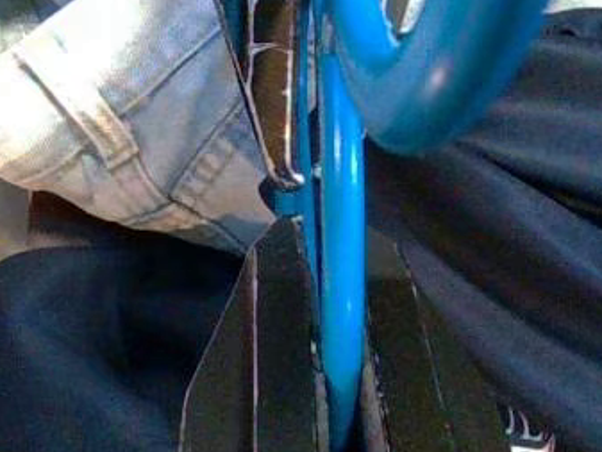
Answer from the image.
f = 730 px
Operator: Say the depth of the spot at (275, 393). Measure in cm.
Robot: 7.1
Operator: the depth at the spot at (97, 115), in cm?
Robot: 20.2
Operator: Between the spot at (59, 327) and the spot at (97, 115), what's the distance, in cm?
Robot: 7.0
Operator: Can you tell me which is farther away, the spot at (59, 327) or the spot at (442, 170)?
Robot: spot at (59, 327)
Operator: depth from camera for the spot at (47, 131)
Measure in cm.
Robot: 20.2
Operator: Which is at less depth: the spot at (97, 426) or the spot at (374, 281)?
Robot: spot at (374, 281)
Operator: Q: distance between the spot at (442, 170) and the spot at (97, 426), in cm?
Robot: 11.9
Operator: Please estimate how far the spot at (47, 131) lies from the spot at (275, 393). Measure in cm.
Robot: 15.4
